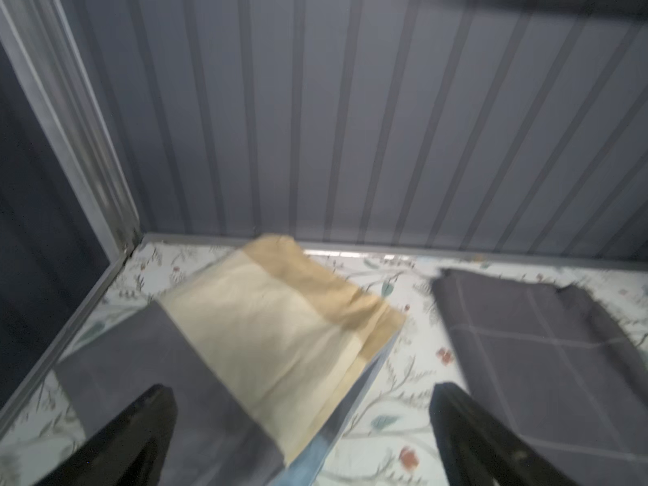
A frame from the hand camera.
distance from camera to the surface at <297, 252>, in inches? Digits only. 13.7
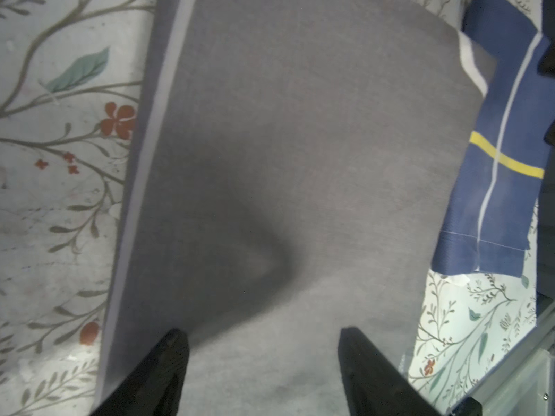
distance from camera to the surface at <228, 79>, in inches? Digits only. 3.8
